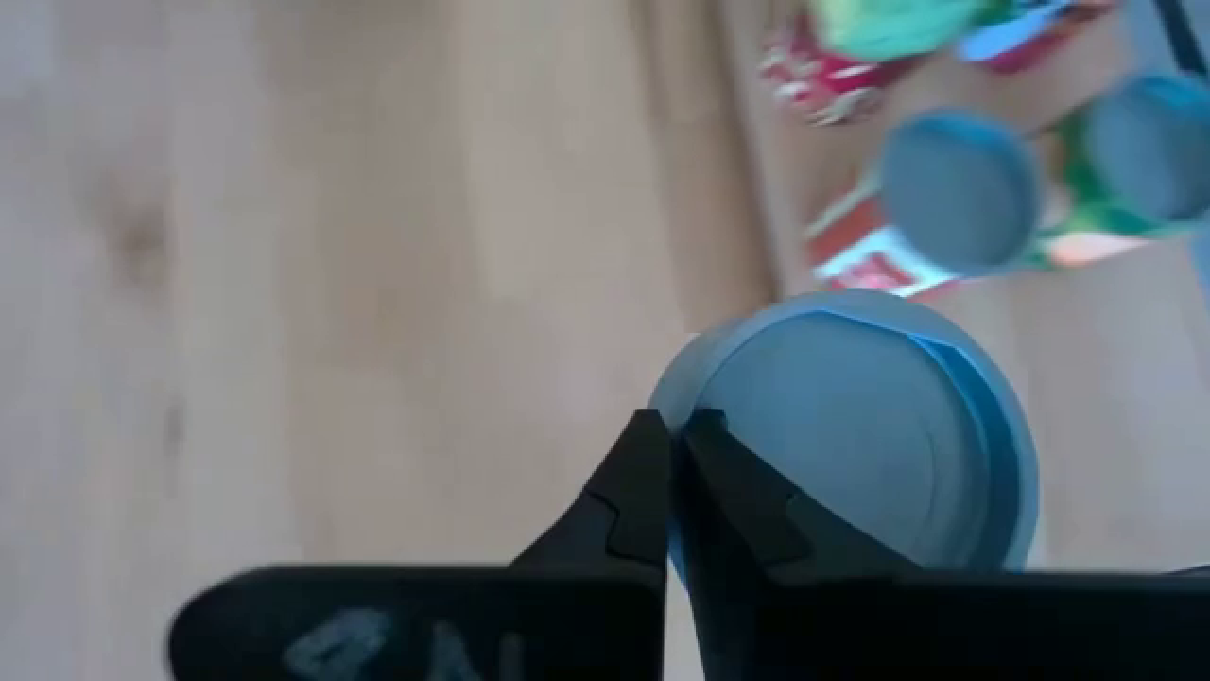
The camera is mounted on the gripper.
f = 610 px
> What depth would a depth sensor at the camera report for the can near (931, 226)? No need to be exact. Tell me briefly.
Looking through the camera, the can near (931, 226) is about 22 cm away.
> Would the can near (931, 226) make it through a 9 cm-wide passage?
yes
